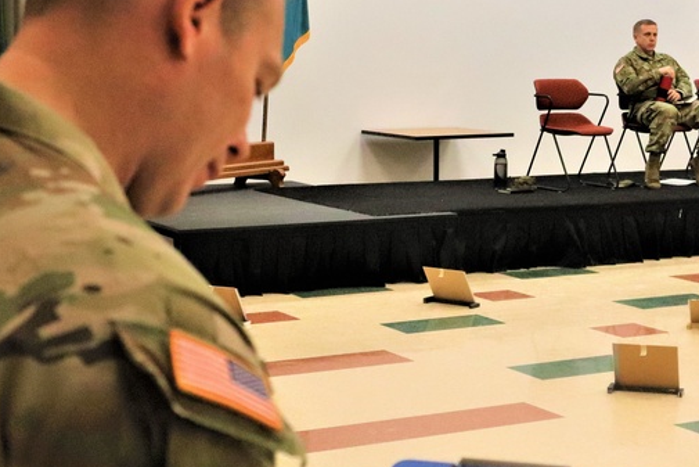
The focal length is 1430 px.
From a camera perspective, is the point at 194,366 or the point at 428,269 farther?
the point at 428,269

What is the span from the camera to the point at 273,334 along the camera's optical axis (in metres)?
5.99

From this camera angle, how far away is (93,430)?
0.74m

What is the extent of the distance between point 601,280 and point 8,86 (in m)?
6.80

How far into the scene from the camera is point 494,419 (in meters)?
4.52

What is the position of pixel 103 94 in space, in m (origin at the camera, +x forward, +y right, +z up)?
(0.90, -0.15, 0.09)

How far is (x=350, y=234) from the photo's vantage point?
23.6ft

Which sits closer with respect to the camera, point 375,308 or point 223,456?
point 223,456

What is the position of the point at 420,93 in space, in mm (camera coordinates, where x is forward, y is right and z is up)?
(10483, 519, 1026)

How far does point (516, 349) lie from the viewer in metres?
5.62

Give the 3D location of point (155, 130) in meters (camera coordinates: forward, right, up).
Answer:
(0.92, -0.12, 0.07)

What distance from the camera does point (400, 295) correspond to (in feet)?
22.9

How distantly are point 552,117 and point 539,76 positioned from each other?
1.17 meters

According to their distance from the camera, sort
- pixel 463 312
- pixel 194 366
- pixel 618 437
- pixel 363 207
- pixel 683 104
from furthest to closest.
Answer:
1. pixel 683 104
2. pixel 363 207
3. pixel 463 312
4. pixel 618 437
5. pixel 194 366

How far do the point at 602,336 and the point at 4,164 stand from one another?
527cm

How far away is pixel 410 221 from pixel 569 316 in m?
1.32

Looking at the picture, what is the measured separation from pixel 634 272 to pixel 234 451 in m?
7.19

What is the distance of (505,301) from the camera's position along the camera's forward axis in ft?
22.2

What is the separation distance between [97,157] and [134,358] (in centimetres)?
17

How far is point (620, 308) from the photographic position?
6588mm

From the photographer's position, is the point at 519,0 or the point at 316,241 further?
the point at 519,0

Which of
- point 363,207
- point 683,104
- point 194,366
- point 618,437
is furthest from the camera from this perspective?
point 683,104

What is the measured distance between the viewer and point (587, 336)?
593 centimetres
